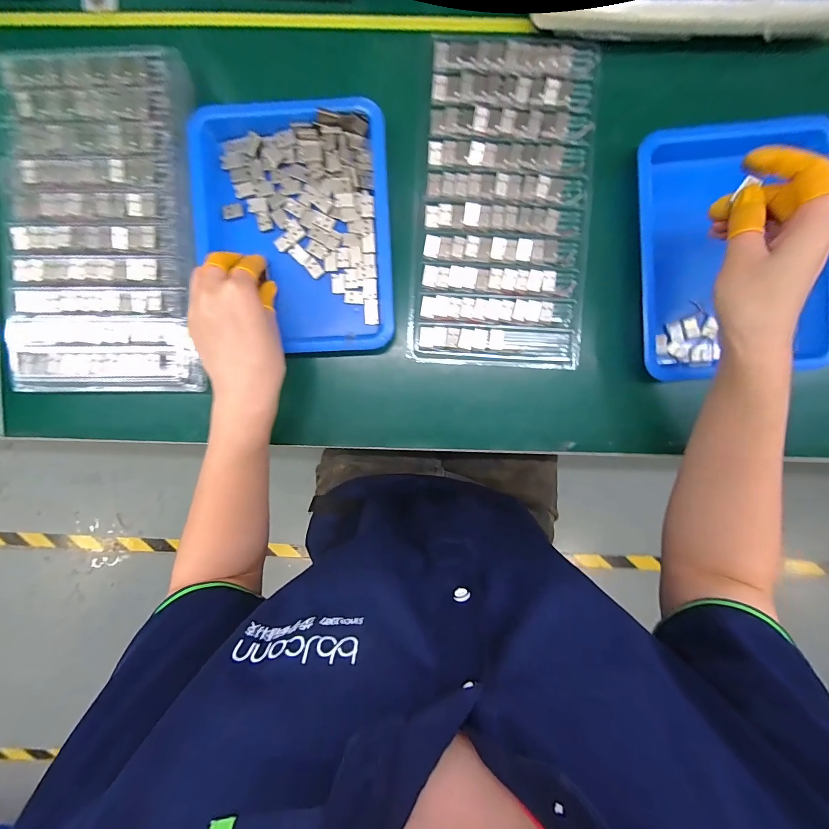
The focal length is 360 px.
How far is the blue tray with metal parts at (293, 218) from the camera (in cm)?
32.7
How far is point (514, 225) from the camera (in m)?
0.33
